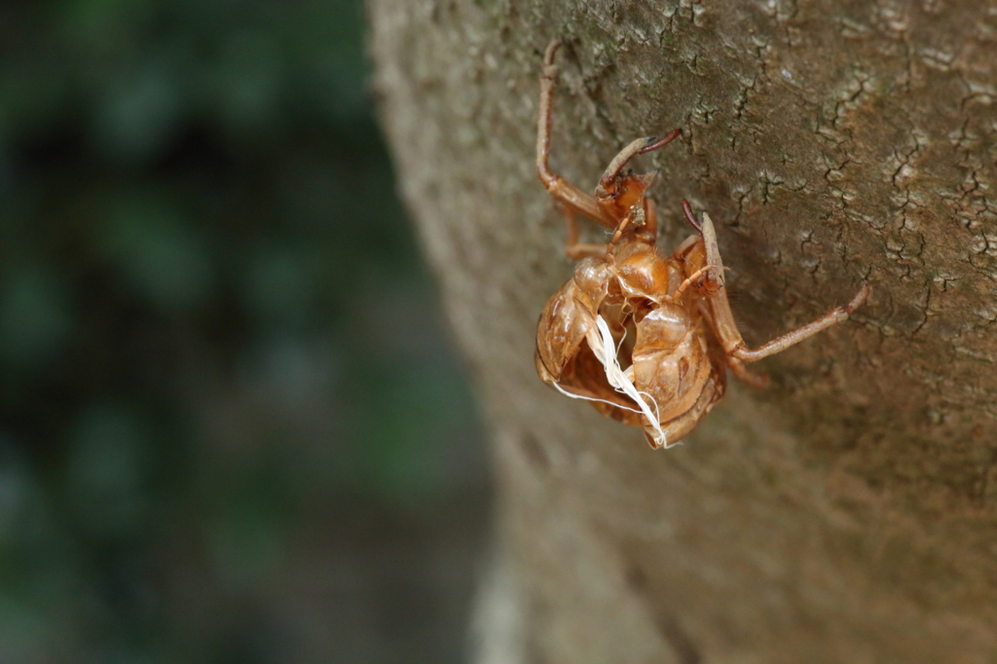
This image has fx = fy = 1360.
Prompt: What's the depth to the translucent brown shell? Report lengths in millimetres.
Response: Depth: 106 mm.

